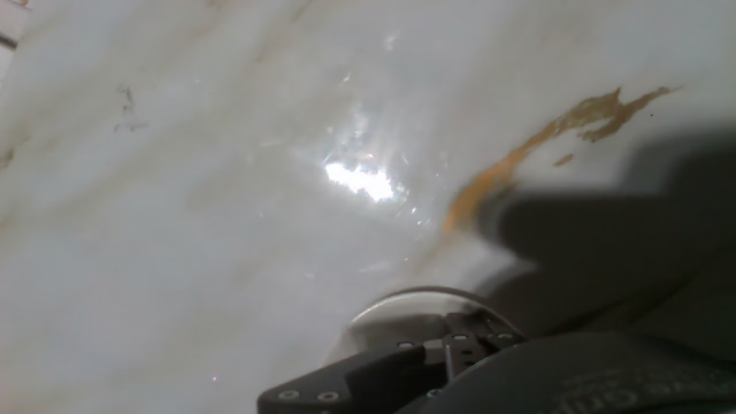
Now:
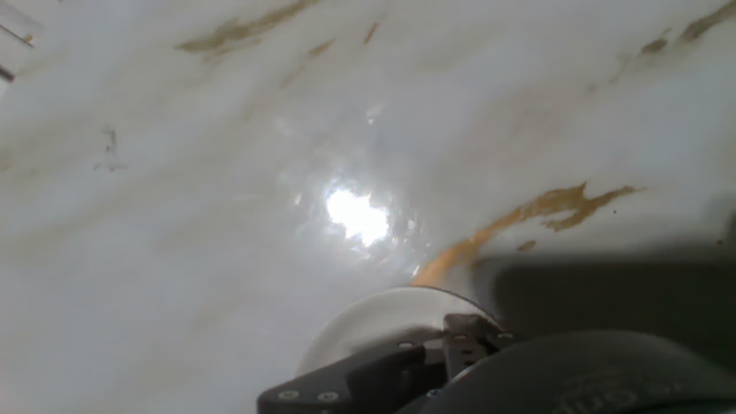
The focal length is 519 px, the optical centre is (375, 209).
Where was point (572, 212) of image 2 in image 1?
[607, 120]
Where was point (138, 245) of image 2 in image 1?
[169, 202]
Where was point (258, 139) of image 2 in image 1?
[275, 81]
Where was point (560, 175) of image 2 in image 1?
[592, 83]
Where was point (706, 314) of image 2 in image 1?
out of view
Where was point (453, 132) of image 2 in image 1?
[477, 51]
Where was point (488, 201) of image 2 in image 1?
[519, 119]
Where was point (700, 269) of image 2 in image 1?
out of view
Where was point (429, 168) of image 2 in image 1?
[455, 91]
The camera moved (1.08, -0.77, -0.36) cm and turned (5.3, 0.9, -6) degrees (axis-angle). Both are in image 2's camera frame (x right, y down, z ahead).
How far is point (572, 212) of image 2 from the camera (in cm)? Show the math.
Same point in image 1: (607, 120)
Lens distortion: small
With the camera's turn undone = (607, 120) rotated by (-5.3, -0.9, 6) degrees = (601, 193)
Parallax in x = 601 - 572 = 29 px
Pixels from centre = 601 - 375 = 226 px
Depth = (focal length * move right - pixels from centre * move ahead) / parallax = (519 * 1.08 - 226 * (-0.36)) / 29 = (560.52 - (-81.36)) / 29 = 641.88 / 29 = 22.1 cm
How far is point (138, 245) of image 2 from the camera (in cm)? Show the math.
Same point in image 1: (169, 202)
Lens distortion: small
With the camera's turn undone = (169, 202) rotated by (-5.3, -0.9, 6) degrees = (159, 228)
Parallax in x = 159 - 138 = 21 px
Pixels from centre = 159 - 375 = -216 px
Depth = (focal length * move right - pixels from centre * move ahead) / parallax = (519 * 1.08 - (-216) * (-0.36)) / 21 = (560.52 - 77.76) / 21 = 482.76 / 21 = 23.0 cm
